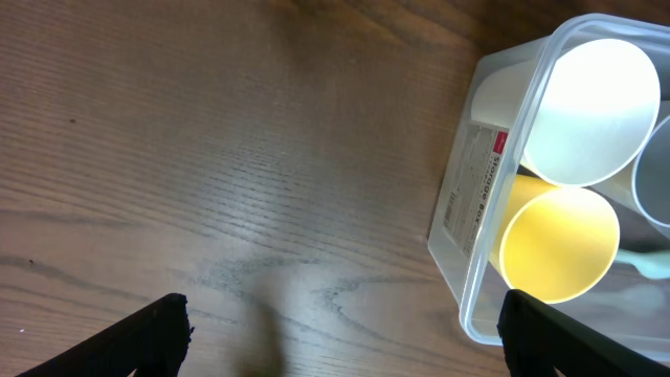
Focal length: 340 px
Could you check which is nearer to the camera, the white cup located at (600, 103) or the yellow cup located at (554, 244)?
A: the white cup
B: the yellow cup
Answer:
A
